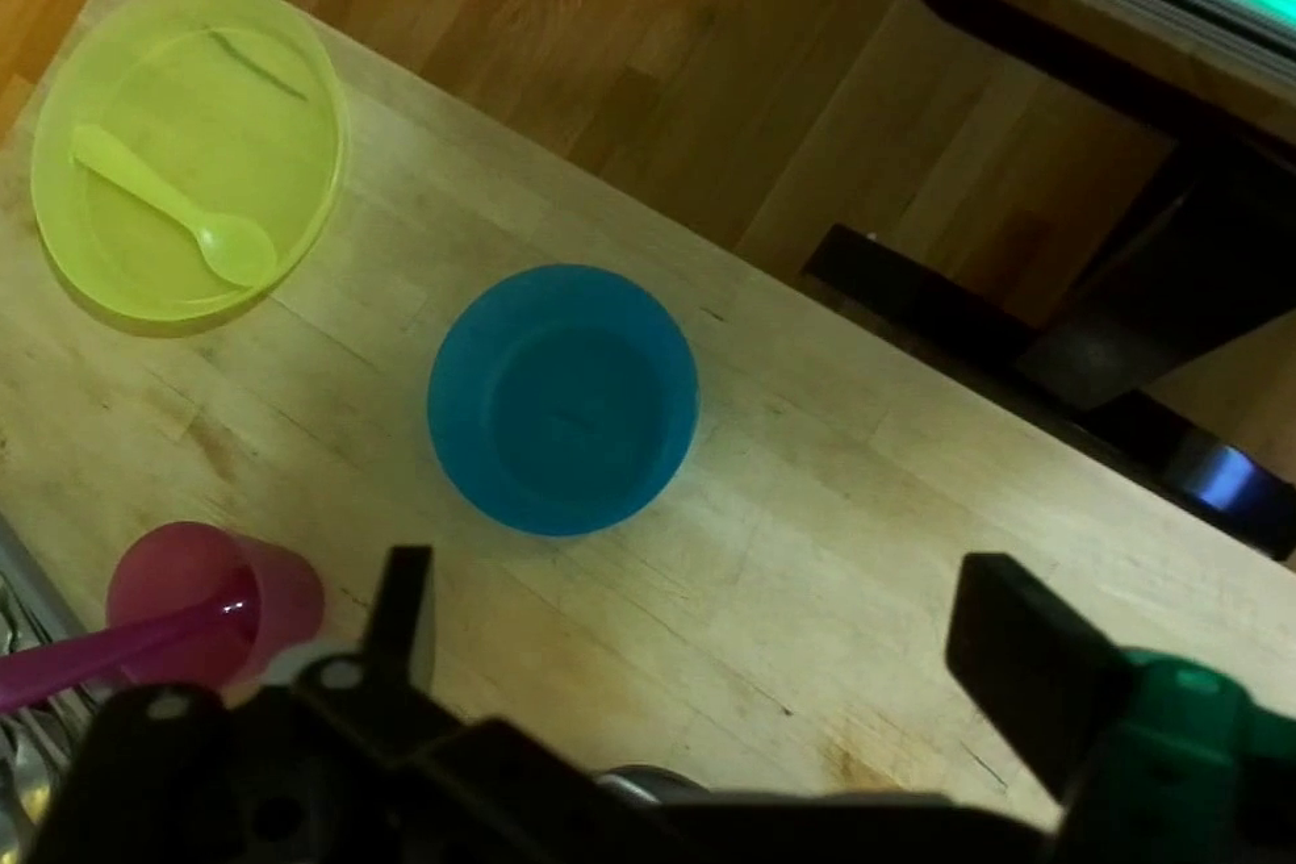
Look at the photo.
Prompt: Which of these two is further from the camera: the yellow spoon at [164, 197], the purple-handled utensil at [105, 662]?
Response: the yellow spoon

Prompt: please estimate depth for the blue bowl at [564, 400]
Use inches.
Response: 18.2in

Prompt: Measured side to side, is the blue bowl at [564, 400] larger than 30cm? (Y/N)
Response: N

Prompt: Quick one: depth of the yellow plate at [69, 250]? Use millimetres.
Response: 531mm

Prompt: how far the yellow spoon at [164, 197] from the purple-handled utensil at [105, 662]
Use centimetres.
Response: 25.8cm

